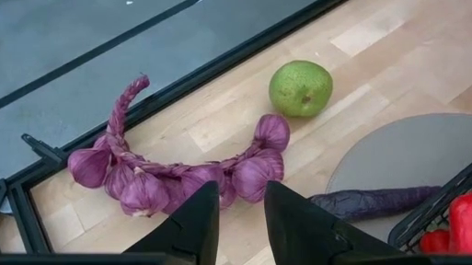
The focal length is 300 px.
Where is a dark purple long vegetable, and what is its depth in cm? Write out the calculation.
Position in the image: (374, 199)
Endpoints: (374, 190), (375, 217)
Size in pixels = √((375 - 374)² + (217 - 190)²) = 27 px
True size ≈ 3.0 cm
Depth = focal length × true size / size in pixels = 300 × 3.0 / 27 = 33.3 cm
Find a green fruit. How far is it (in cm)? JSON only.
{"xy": [301, 87], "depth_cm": 37.2}
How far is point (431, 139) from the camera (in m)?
0.391
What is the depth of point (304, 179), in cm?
37.9
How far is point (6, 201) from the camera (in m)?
0.380
